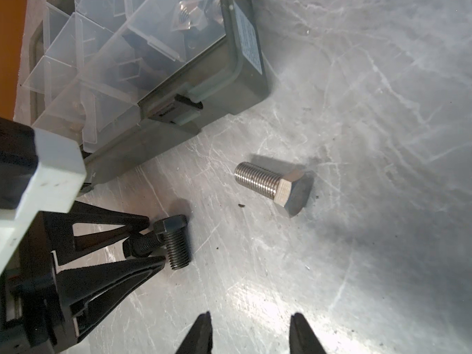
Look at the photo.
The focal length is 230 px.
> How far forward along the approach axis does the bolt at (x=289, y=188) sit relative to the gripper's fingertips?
55 mm
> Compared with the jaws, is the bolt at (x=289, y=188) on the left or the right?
Right
